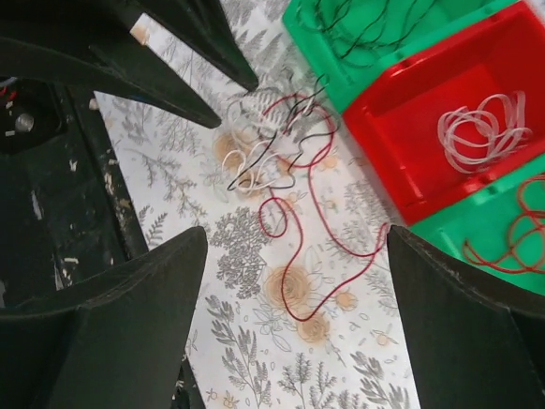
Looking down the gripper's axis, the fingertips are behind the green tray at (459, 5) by 29.7 centimeters.
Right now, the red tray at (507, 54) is 31.4 centimeters from the gripper tips.
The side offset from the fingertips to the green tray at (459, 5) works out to 16.1 centimeters to the right.
